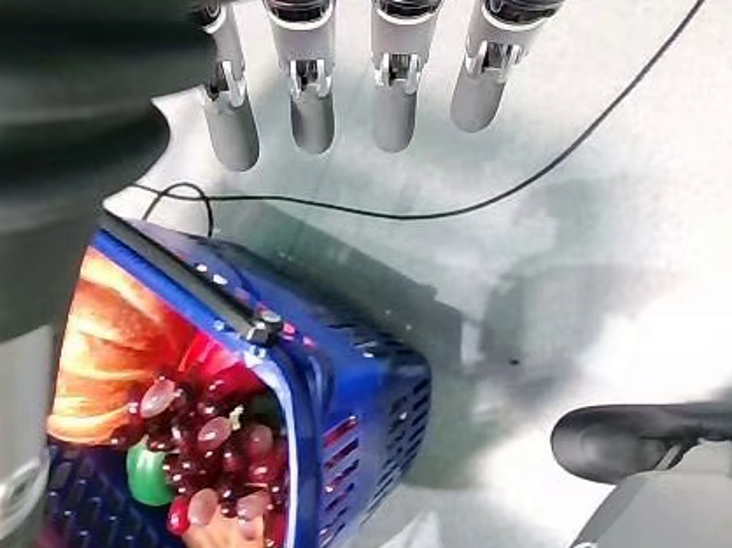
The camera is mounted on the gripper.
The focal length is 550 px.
i need the depth for the spot at <56, 326>
Answer:
0.06m
How far does the spot at <118, 442> lie from the point of view of this shot?
Answer:
0.54m
Find the distance between the spot at <508, 244> and the camera.
Answer:
0.65m
Camera-to-spot at <307, 238> range?
Answer:
0.77m
How far apart are the spot at <56, 326> and the spot at <687, 266> in real space, point to point?
Answer:
0.62m
distance from the spot at <118, 442> to the spot at <594, 298>?
Answer:
0.51m
